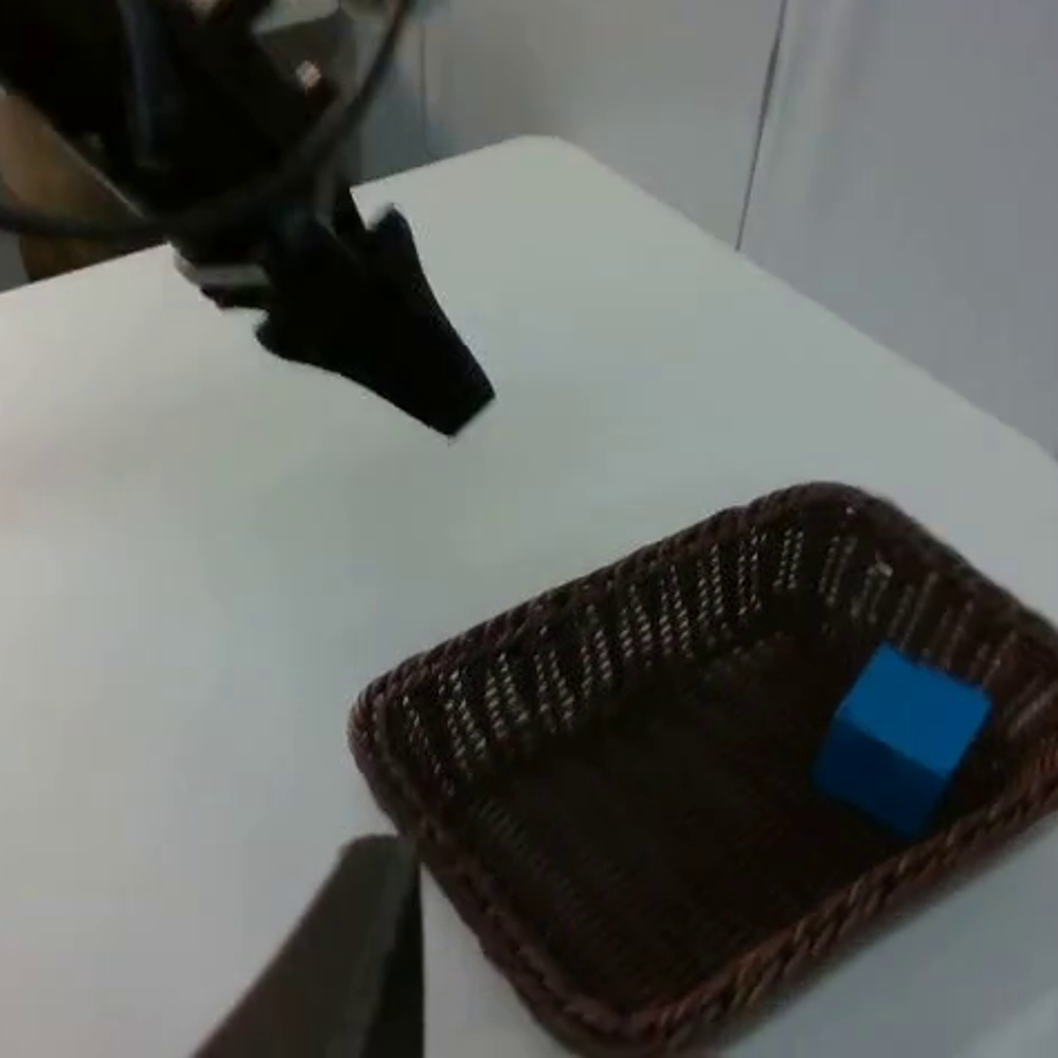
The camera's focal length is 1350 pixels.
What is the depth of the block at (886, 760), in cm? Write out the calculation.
Real size ≈ 6.7 cm
Endpoints: (860, 809), (936, 670)
Apparent size = sqrt((936 - 860)^2 + (809 - 670)^2) = 158 px
Depth = focal length * real size / apparent size = 1350 * 6.7 / 158 = 57.2 cm
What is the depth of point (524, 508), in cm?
73.6
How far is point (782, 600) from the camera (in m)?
0.672
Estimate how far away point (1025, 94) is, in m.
0.714
